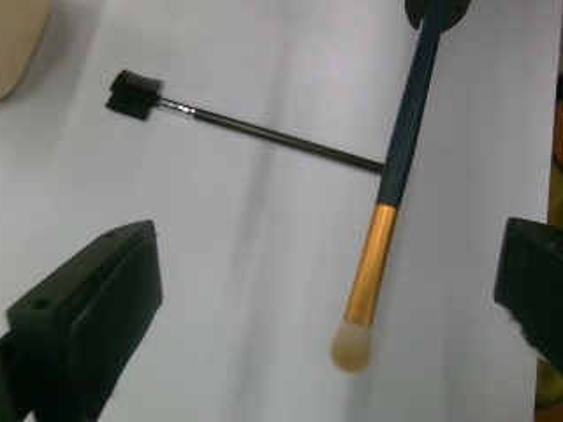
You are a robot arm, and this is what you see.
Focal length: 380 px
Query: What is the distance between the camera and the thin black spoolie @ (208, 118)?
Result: Its depth is about 20.5 centimetres.
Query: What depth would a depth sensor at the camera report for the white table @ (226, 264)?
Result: 18.9 centimetres or so.
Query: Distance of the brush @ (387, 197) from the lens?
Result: About 11.4 centimetres.
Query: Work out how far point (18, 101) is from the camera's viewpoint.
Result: About 20.8 centimetres from the camera.
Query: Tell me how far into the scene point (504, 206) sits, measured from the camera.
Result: Estimated at 19.8 centimetres.
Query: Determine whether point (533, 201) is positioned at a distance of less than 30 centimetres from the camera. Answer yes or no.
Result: Yes
